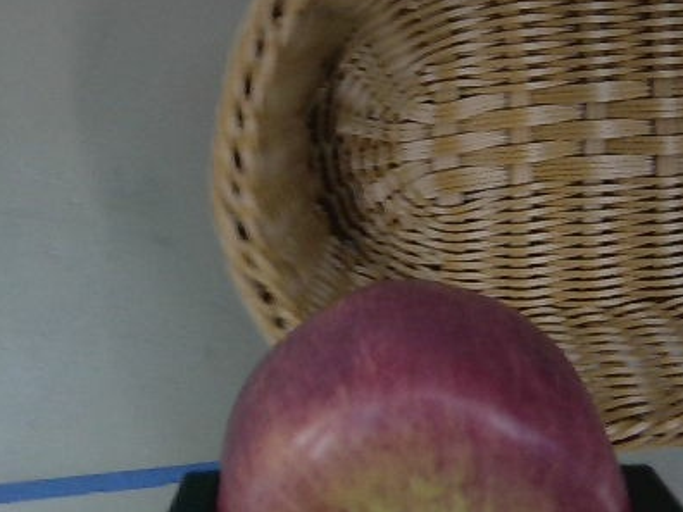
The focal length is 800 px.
Operator: How far into the scene is the red apple located at (421,490), counting from the camera in mm? Roughly is fine. Just the number.
Robot: 121
Operator: What's the z-distance of pixel (321,7) from the camera in mm? Roughly is fine. Just the number.
Robot: 293
Operator: Tell me the distance from the camera to the basket located at (576,128). Use mm. Roughly is fine. Just the number.
Robot: 345
